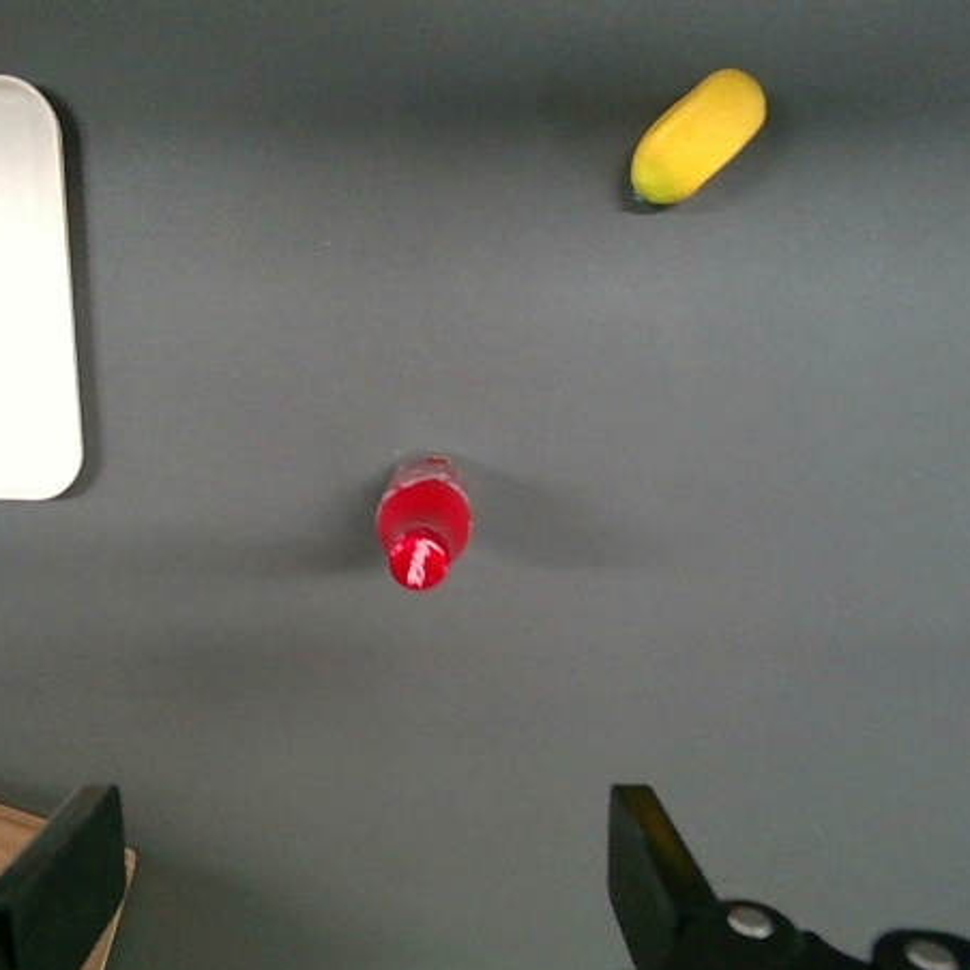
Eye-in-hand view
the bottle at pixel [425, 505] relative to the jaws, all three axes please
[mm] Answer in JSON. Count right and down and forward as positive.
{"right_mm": 17, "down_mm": -25, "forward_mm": 266}
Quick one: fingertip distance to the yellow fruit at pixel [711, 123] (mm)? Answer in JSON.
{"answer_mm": 441}
